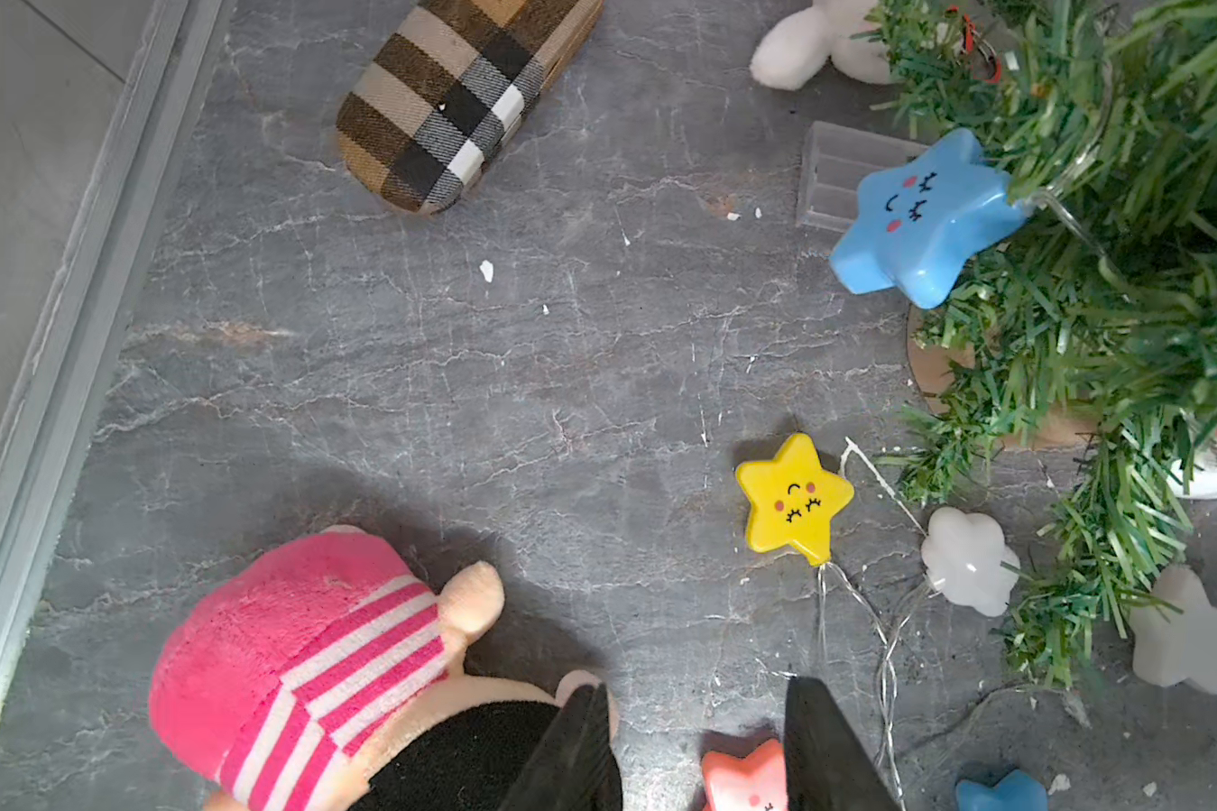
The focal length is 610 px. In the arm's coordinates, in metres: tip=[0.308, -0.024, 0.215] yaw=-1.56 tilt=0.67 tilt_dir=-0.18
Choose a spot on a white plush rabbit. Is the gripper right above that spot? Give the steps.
White plush rabbit: pixel (826, 18)
Spot straight below the gripper: (635, 575)
Gap right in the image ≈ 0.093 m
Gap up in the image ≈ 0.267 m
Image right, in the arm's axes = (cos(yaw), sin(yaw)) = (cos(-1.56), sin(-1.56)) = (0.011, -1.000)
Image up, in the arm's axes = (-sin(yaw), cos(yaw)) = (1.000, 0.011)
Move = gap right × image right + gap up × image up = 0.093 × (0.011, -1.000) + 0.267 × (1.000, 0.011) = (0.268, -0.090) m
New position = tip + move = (0.308, -0.024) + (0.268, -0.090) = (0.576, -0.114) m
Distance to move = √(0.268² + (-0.090)²) = 0.283 m
Lined up (within 0.02 m)? 0.283 ≥ 0.02, so no
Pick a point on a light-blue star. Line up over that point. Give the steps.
Light-blue star: pixel (919, 216)
Spot straight below the gripper: (635, 575)
Gap right in the image ≈ 0.075 m
Gap up in the image ≈ 0.111 m
Image right, in the arm's axes = (cos(yaw), sin(yaw)) = (cos(-1.56), sin(-1.56)) = (0.011, -1.000)
Image up, in the arm's axes = (-sin(yaw), cos(yaw)) = (1.000, 0.011)
Move = gap right × image right + gap up × image up = 0.075 × (0.011, -1.000) + 0.111 × (1.000, 0.011) = (0.112, -0.074) m
New position = tip + move = (0.308, -0.024) + (0.112, -0.074) = (0.420, -0.098) m
Distance to move = √(0.112² + (-0.074)²) = 0.134 m
Lined up before the move (within 0.02 m)? 0.134 ≥ 0.02, so no
